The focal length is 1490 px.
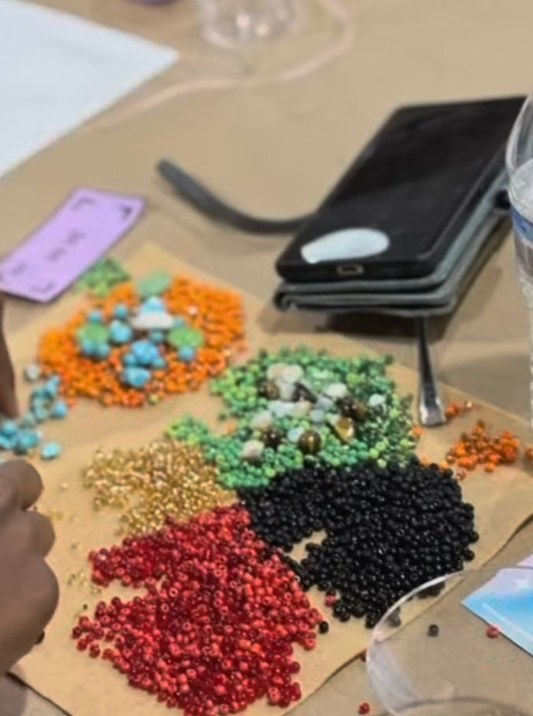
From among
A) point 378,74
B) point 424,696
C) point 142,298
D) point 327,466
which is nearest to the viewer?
point 424,696

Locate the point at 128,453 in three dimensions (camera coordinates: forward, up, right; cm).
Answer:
(98, -6, -9)

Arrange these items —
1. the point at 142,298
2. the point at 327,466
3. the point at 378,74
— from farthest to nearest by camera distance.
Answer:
the point at 378,74 > the point at 142,298 > the point at 327,466

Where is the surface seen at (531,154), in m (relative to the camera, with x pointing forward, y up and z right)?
(0.93, 0.13, 0.16)

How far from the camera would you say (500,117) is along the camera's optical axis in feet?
3.68

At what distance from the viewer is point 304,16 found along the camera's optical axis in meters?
1.41

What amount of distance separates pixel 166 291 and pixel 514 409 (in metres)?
0.29

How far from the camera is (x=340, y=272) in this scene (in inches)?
40.5

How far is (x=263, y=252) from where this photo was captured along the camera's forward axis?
1.14m

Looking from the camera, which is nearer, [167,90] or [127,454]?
[127,454]

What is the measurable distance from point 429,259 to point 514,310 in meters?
0.07

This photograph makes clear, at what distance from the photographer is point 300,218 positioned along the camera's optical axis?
3.78ft

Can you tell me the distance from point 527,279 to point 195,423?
0.25 metres

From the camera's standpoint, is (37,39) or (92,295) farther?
(37,39)

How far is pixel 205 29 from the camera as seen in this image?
56.1 inches

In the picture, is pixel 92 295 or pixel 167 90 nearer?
pixel 92 295

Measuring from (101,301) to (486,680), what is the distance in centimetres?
46

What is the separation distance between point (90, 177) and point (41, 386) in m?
0.27

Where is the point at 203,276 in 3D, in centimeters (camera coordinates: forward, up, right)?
(112, 6, -5)

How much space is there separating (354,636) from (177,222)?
46 cm

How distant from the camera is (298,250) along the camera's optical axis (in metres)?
1.06

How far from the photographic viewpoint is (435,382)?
984 mm

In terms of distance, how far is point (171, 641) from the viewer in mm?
844
